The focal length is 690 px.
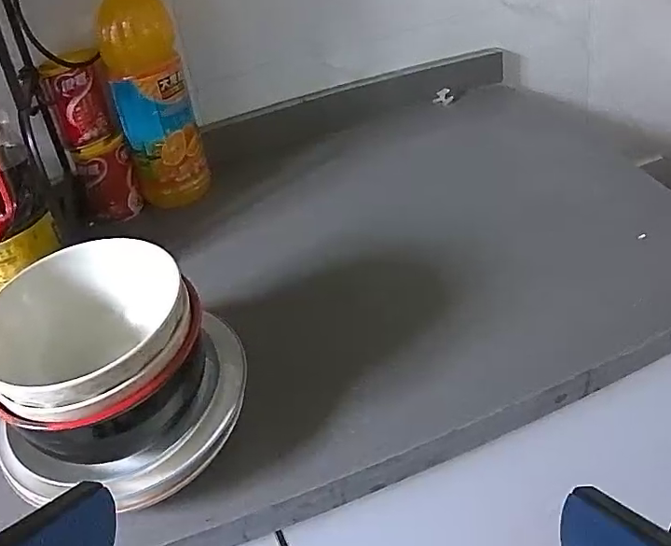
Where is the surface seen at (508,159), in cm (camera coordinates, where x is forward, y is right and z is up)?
(77.6, 19.8, 13.2)

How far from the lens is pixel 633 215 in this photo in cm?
66.3

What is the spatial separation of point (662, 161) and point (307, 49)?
72.8cm

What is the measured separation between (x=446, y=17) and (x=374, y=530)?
663mm

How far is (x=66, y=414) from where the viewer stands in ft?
1.292

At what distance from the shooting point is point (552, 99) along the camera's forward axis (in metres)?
1.020

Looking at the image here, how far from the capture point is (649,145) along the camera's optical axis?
3.776ft

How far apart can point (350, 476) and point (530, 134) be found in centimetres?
52.0

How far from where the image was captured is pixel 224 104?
0.839 m

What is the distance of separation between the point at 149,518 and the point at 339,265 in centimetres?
30.2

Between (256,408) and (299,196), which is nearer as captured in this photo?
(256,408)

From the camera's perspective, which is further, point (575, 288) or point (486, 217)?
point (486, 217)

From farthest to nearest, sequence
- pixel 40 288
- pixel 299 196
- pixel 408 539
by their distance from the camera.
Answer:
pixel 299 196, pixel 408 539, pixel 40 288

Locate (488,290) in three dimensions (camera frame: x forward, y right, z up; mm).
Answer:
(602, 135, -15)

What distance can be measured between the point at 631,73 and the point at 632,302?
64.8 centimetres

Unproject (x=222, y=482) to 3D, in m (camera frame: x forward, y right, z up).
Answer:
(0.479, -0.081, -0.149)

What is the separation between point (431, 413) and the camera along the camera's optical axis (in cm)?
50.3

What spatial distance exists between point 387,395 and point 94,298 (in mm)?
235

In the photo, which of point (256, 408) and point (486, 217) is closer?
point (256, 408)

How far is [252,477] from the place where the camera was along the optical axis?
0.479 metres

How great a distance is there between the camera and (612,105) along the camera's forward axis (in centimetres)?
106.9

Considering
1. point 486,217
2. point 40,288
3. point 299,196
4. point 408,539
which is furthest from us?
point 299,196

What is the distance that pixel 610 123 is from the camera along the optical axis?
42.90 inches
